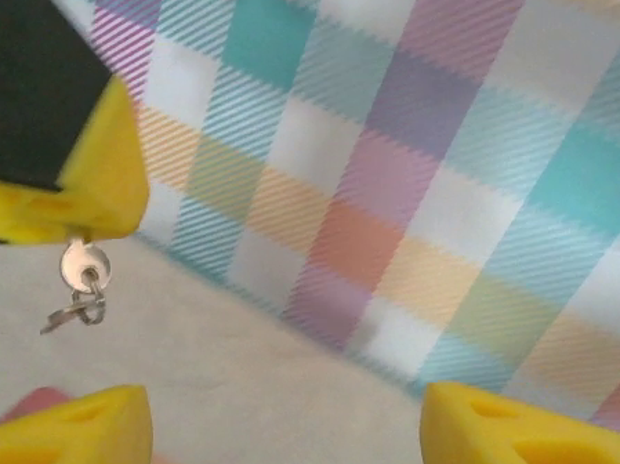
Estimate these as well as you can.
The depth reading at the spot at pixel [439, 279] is 60.7 centimeters.
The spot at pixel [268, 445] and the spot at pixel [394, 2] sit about 43.5 centimeters from each other.
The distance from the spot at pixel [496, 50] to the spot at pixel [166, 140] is 38.4 centimeters.
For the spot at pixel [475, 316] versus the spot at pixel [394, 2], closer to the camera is the spot at pixel [394, 2].
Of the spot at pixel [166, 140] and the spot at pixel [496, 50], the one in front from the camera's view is the spot at pixel [496, 50].
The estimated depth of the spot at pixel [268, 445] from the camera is 51.6 centimeters.
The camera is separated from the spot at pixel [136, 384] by 51.6 centimeters.
